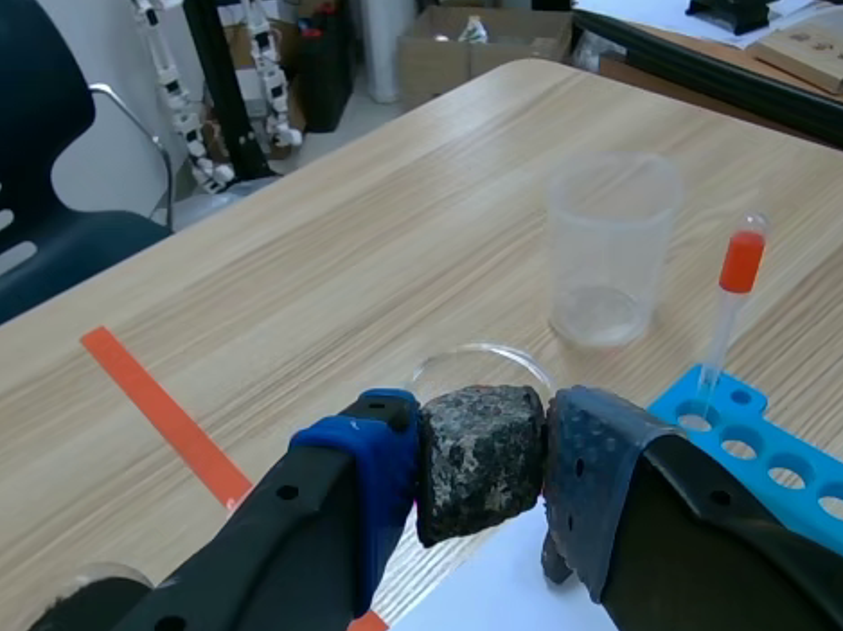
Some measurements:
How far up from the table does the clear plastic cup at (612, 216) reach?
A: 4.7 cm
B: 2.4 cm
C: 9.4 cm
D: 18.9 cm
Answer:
C
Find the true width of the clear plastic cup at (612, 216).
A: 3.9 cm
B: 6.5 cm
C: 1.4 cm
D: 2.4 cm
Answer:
B
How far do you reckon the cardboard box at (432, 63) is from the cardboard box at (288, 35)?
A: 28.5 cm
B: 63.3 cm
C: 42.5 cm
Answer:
C
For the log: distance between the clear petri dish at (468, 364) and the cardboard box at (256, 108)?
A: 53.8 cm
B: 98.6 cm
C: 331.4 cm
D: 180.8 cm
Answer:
D
